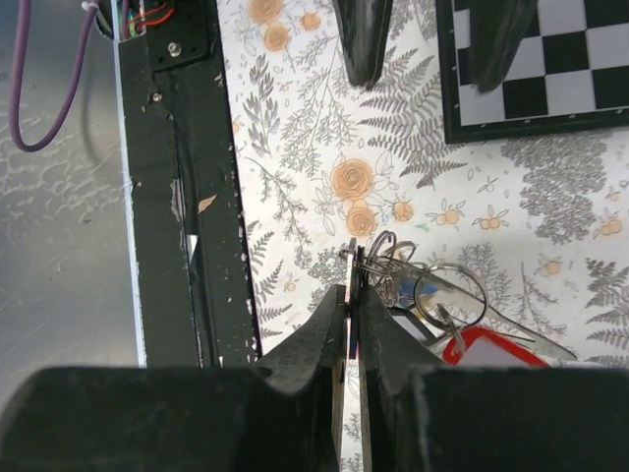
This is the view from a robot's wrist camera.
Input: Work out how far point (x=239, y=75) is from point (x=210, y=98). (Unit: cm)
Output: approx. 3.9 centimeters
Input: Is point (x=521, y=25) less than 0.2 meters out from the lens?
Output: yes
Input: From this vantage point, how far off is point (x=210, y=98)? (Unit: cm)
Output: approx. 46.0 centimeters
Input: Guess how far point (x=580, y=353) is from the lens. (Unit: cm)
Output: approx. 32.4 centimeters
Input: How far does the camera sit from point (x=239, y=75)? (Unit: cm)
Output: approx. 45.5 centimeters
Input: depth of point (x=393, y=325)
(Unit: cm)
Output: approx. 10.1 centimeters
